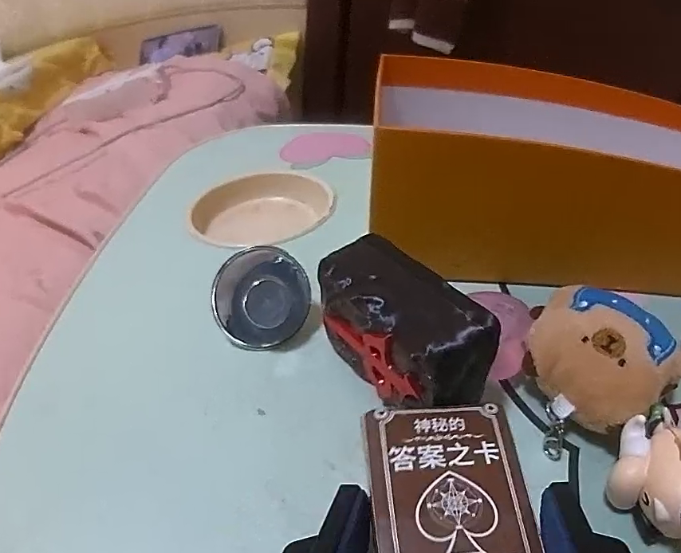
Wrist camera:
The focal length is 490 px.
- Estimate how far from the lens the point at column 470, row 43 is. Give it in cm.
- 77.7cm
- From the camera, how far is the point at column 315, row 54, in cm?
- 81.4cm
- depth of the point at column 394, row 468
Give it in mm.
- 108mm
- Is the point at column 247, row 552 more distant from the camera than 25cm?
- no
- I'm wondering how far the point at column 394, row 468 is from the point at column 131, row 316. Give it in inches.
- 5.3in
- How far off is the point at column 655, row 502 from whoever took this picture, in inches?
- 3.8in
